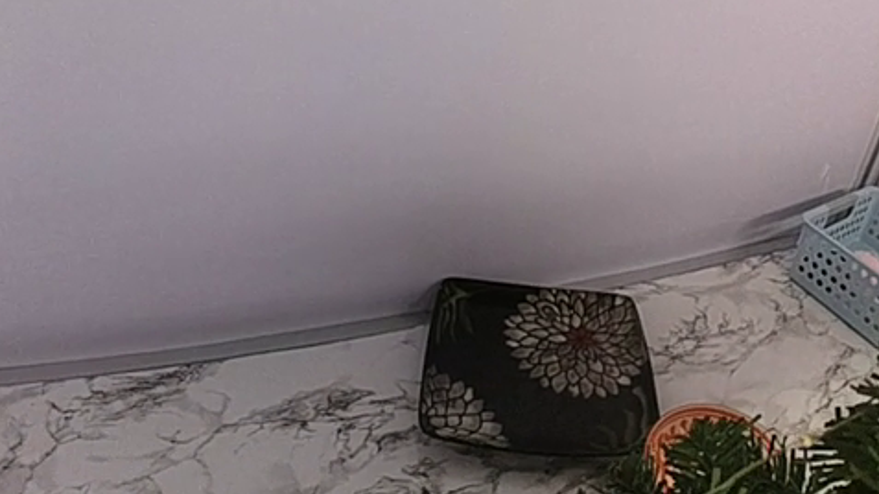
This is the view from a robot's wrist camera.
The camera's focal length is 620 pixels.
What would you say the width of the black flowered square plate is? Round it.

0.20 metres

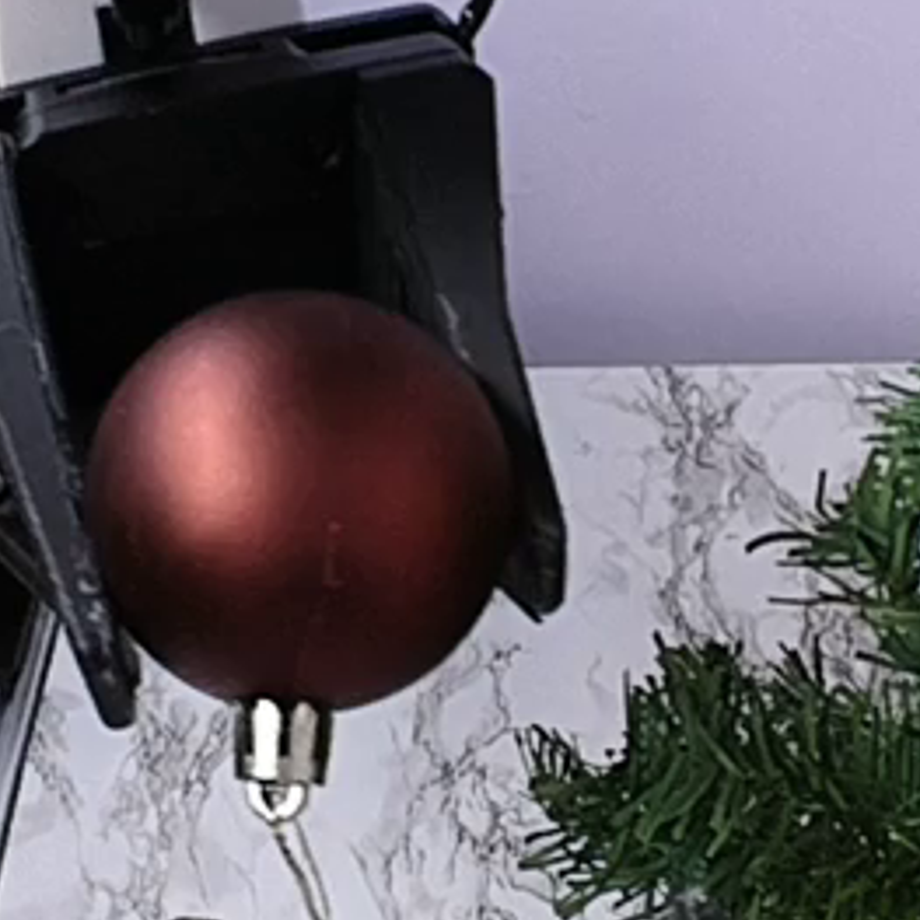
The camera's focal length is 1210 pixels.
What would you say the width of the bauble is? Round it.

0.05 metres

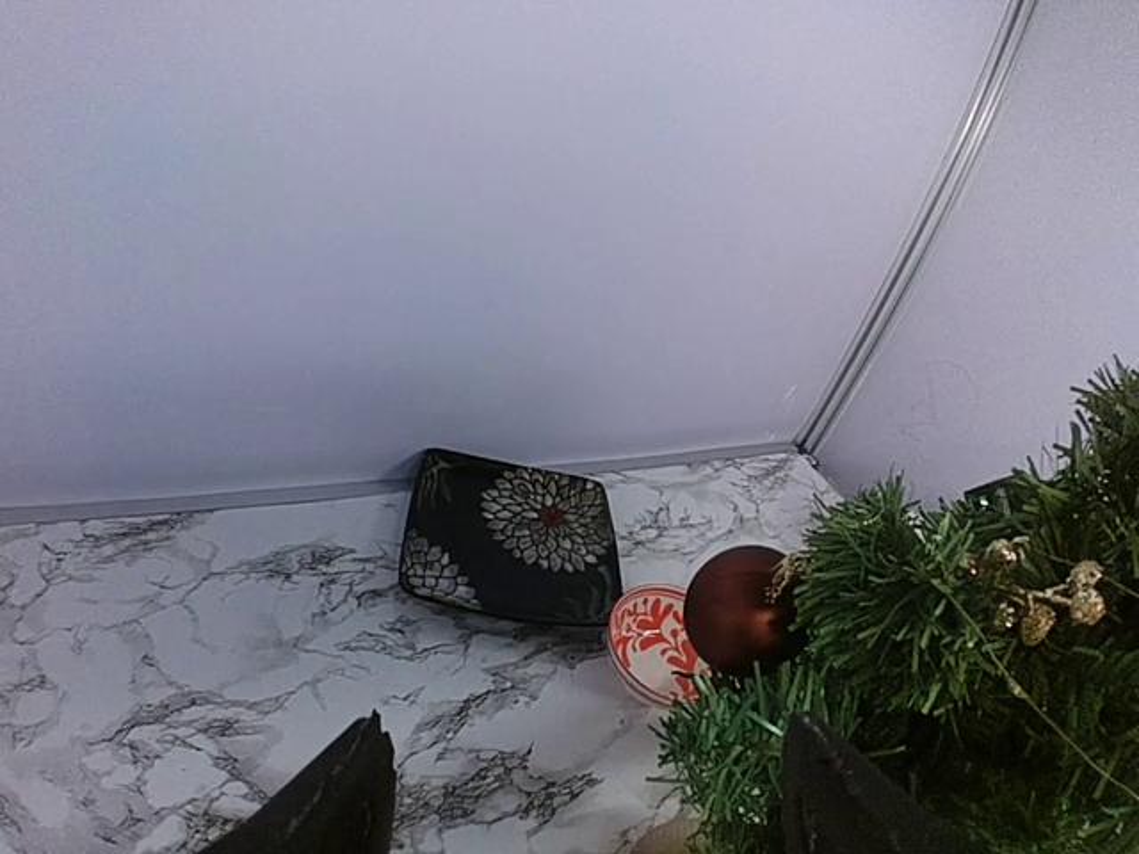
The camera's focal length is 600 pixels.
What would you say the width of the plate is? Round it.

0.20 metres

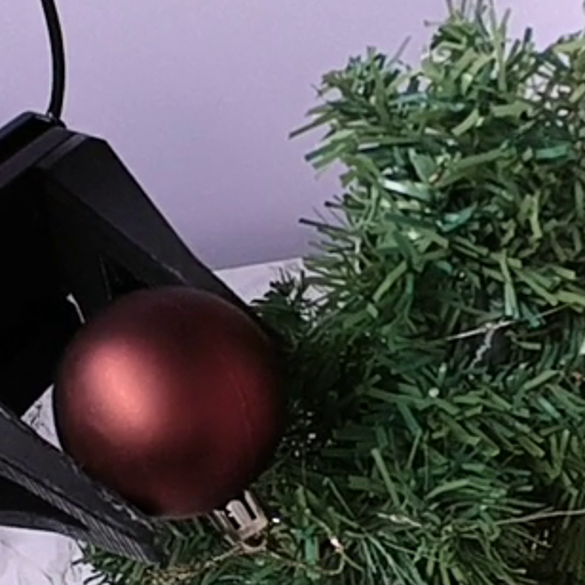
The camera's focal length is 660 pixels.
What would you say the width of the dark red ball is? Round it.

0.04 metres

